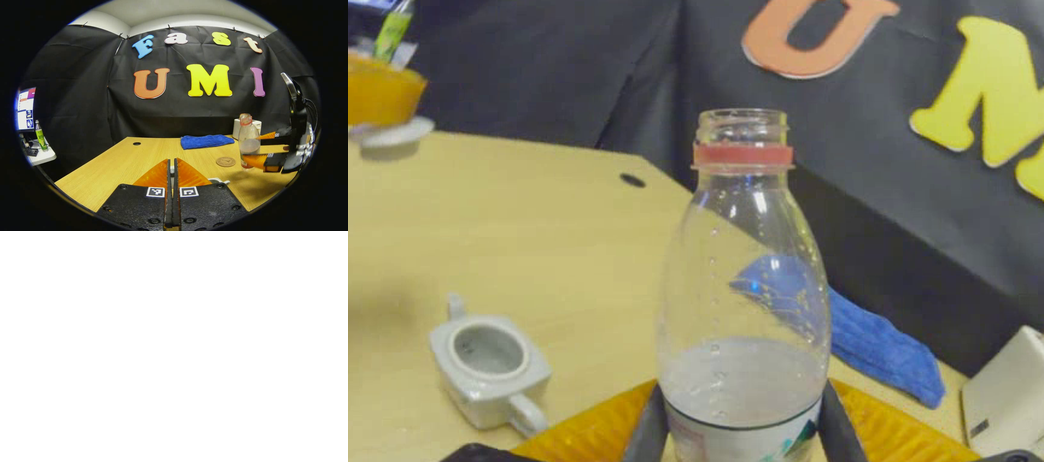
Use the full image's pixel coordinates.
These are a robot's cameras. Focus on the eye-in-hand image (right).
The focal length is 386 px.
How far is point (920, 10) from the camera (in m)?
0.659
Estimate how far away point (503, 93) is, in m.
0.836
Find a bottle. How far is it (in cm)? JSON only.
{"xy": [741, 316], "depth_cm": 10.7}
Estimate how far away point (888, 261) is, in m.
0.649
